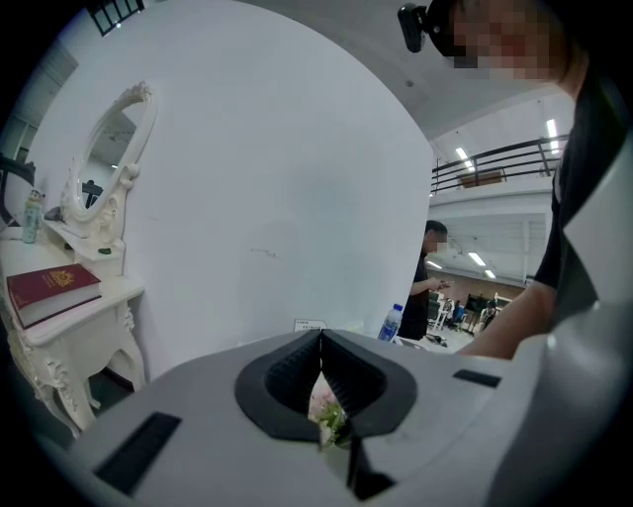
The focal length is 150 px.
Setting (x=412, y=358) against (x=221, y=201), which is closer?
(x=412, y=358)

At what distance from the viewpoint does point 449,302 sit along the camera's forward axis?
4.021 m

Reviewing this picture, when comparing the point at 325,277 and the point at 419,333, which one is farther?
the point at 419,333

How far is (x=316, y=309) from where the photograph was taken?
59.6 centimetres

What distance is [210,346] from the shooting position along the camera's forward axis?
0.455m

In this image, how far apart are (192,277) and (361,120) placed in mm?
1039

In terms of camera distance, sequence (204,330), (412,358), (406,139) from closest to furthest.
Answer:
(412,358) → (204,330) → (406,139)

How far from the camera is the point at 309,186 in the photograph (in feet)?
1.803

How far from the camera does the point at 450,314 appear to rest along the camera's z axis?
411.5 centimetres

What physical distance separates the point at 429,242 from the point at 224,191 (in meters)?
1.243

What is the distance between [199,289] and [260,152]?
557mm

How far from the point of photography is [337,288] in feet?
2.051

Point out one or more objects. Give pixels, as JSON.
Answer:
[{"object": "oval mirror", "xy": [108, 158]}]

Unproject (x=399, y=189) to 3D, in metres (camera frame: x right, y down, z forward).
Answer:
(0.426, -0.345, 0.702)

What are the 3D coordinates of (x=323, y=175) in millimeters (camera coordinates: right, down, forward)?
(19, -320, 564)

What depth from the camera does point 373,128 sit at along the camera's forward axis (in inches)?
24.57

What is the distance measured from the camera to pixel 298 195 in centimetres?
54.0

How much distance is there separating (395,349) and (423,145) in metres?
1.286
